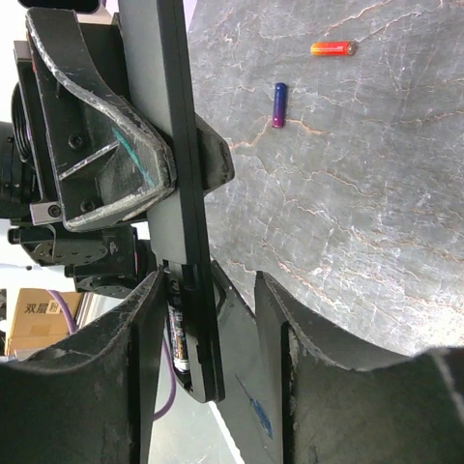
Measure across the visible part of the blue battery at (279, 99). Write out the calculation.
Real size ≈ 4.3 cm
Endpoints: (278, 127), (281, 83)
Apparent size = √((281 - 278)² + (127 - 83)²) = 44 px
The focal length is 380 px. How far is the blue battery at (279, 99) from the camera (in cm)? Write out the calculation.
Distance = focal length × real size / apparent size = 380 × 4.3 / 44 = 37.1 cm
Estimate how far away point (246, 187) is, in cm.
41.0
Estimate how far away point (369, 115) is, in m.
0.286
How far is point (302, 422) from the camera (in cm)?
6.9
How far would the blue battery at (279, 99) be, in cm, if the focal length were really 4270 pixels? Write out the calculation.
Distance = focal length × real size / apparent size = 4270 × 4.3 / 44 = 417.3 cm
